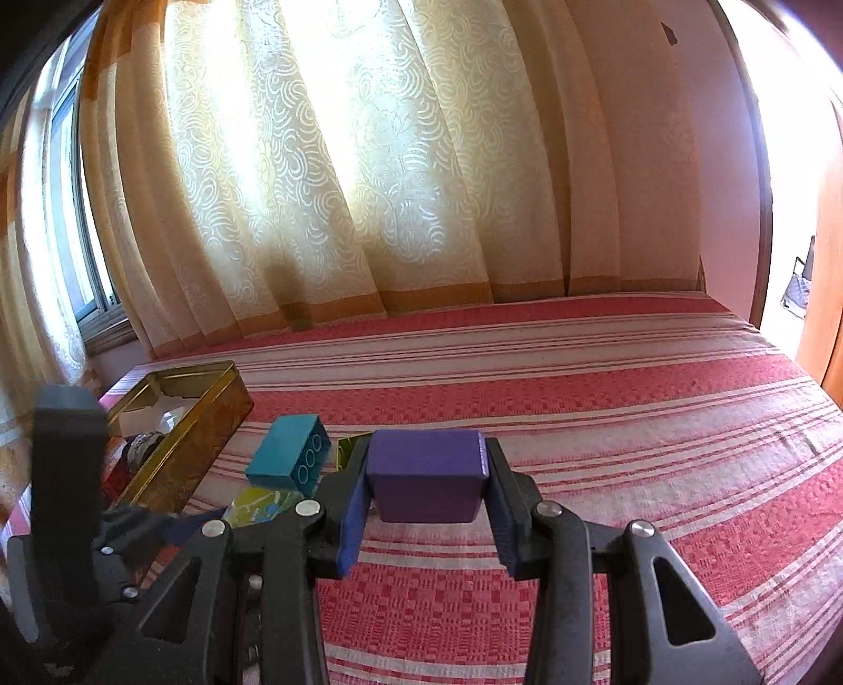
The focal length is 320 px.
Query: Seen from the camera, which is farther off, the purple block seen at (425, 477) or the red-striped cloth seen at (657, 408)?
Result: red-striped cloth
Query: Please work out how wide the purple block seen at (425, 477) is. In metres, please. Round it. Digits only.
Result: 0.04
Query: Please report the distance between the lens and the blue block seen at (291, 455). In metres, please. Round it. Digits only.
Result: 0.20
